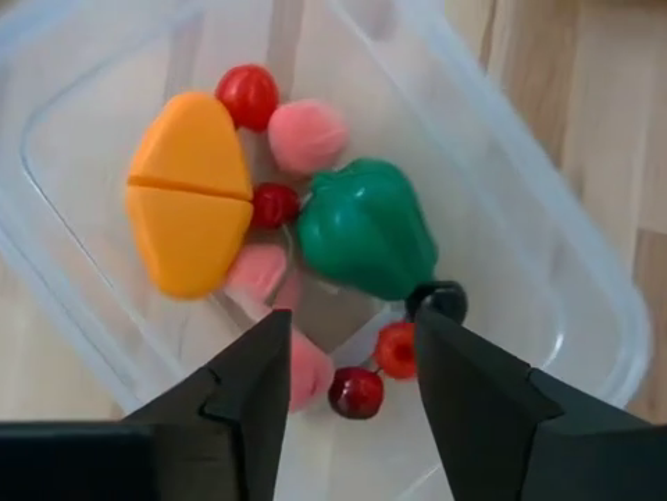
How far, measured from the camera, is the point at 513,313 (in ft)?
0.704

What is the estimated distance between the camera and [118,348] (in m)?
0.186

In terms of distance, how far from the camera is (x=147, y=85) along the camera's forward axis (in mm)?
196

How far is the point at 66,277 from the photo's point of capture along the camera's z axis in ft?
0.606

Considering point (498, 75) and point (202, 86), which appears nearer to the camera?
point (202, 86)

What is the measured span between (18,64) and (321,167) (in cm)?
13.8

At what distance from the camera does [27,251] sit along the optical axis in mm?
183

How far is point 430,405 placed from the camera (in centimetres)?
9.2

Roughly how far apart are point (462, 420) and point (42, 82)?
0.211m

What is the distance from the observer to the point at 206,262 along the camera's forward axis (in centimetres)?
16.5

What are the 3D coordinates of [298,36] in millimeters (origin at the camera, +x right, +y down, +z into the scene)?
(-17, -99, 209)

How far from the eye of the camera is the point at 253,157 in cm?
19.6

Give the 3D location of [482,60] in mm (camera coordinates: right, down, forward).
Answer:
(73, -93, 223)

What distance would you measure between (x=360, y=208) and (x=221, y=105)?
0.222ft

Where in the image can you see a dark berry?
[438, 301]

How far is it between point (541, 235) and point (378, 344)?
98 mm

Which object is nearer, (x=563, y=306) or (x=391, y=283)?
(x=391, y=283)

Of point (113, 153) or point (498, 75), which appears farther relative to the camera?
point (498, 75)
